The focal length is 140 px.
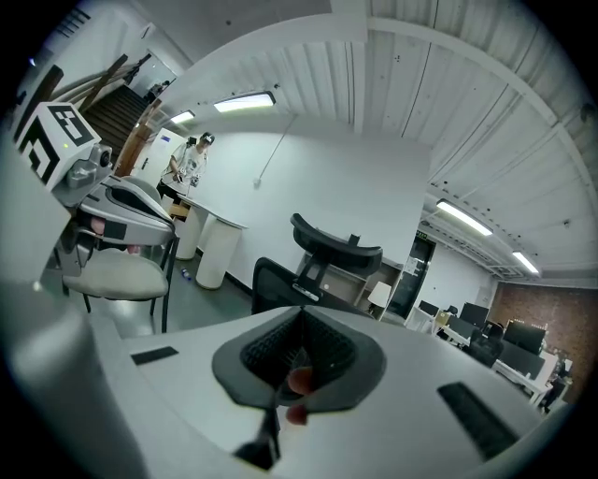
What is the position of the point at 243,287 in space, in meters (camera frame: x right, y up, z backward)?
(-0.709, -0.583, -1.567)

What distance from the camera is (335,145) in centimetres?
153.2

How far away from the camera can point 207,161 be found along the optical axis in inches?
83.09

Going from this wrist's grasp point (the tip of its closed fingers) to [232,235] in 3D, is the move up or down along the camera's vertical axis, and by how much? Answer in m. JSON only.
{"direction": "up", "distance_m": 0.090}

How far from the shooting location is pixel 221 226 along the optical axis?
1.255 m

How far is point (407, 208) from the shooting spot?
1.241 m

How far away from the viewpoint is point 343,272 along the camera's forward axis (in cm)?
127.4

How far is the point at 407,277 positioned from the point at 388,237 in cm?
323.4

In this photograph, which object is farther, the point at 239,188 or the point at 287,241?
the point at 239,188

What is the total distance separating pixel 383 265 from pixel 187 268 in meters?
2.075

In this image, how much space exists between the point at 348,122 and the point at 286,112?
1002 millimetres

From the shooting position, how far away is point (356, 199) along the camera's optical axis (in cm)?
138.6

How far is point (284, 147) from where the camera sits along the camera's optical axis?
1709mm

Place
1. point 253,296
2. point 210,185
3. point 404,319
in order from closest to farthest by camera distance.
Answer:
point 253,296 → point 210,185 → point 404,319

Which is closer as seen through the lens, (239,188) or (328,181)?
(328,181)

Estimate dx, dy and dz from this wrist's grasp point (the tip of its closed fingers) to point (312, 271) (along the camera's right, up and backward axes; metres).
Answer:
(0.036, -0.042, -0.297)

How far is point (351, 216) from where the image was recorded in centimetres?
137.6

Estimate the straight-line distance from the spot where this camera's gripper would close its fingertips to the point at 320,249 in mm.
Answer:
326

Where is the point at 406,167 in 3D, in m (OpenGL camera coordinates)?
(1.179, 0.804, -1.287)

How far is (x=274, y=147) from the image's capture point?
175.4 cm

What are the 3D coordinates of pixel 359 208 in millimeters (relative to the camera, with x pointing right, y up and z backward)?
(576, 314, -1367)

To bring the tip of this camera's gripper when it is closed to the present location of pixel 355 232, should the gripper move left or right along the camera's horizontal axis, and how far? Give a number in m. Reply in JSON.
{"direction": "right", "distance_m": 0.528}

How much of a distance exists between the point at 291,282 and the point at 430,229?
4.100 meters

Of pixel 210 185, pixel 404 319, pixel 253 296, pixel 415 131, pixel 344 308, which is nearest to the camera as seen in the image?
pixel 344 308

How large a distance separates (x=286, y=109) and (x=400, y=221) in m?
2.247

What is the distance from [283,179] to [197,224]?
3.925ft

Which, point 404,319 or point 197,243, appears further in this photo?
point 404,319
